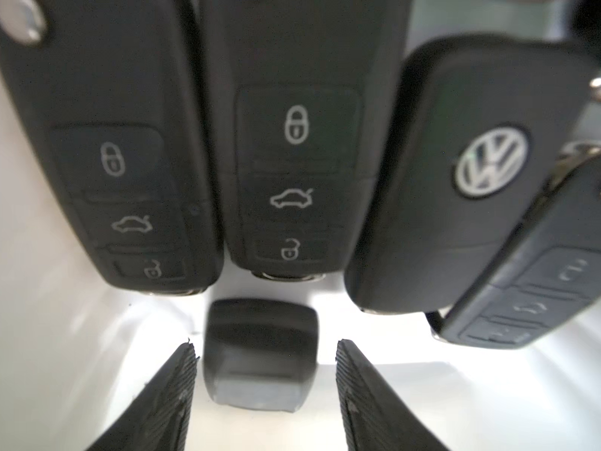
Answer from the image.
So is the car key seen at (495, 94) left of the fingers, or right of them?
right

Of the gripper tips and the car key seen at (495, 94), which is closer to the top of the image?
the car key seen at (495, 94)

